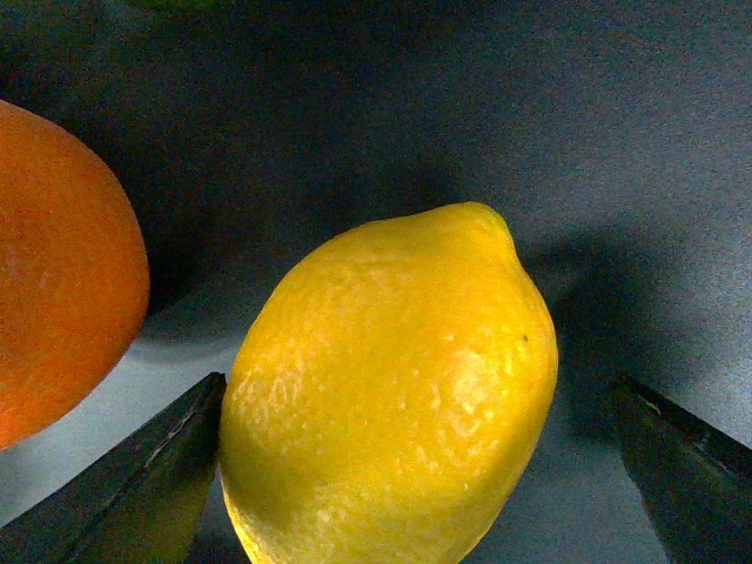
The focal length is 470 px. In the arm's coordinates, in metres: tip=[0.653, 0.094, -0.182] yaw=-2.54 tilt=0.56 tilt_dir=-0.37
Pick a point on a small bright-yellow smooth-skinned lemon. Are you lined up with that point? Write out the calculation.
Small bright-yellow smooth-skinned lemon: pixel (388, 401)
Where the gripper would land: (412, 392)
Gap right in the picture ≈ 0.003 m
Gap up in the picture ≈ 0.006 m
Picture right, in the arm's axes = (cos(yaw), sin(yaw)) = (cos(-2.54), sin(-2.54)) = (-0.824, -0.566)
Picture up, in the arm's axes = (-sin(yaw), cos(yaw)) = (0.566, -0.824)
Move = gap right × picture right + gap up × picture up = 0.003 × (-0.824, -0.566) + 0.006 × (0.566, -0.824) = (0.001, -0.007) m
Goal = tip + move = (0.653, 0.094) + (0.001, -0.007) = (0.654, 0.087) m
Length of the move = √(0.001² + (-0.007)²) = 0.007 m
Lined up (within 0.02 m)? 0.007 < 0.02, so yes
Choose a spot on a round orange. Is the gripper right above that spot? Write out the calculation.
Round orange: pixel (59, 260)
Where the gripper would land: (412, 392)
Gap right in the picture ≈ -0.074 m
Gap up in the picture ≈ 0.027 m
Picture right, in the arm's axes = (cos(yaw), sin(yaw)) = (cos(-2.54), sin(-2.54)) = (-0.824, -0.566)
Picture up, in the arm's axes = (-sin(yaw), cos(yaw)) = (0.566, -0.824)
Move = gap right × picture right + gap up × picture up = -0.074 × (-0.824, -0.566) + 0.027 × (0.566, -0.824) = (0.076, 0.020) m
Goal = tip + move = (0.653, 0.094) + (0.076, 0.020) = (0.729, 0.114) m
Length of the move = √(0.076² + 0.020²) = 0.079 m
Lined up (within 0.02 m)? 0.079 ≥ 0.02, so no
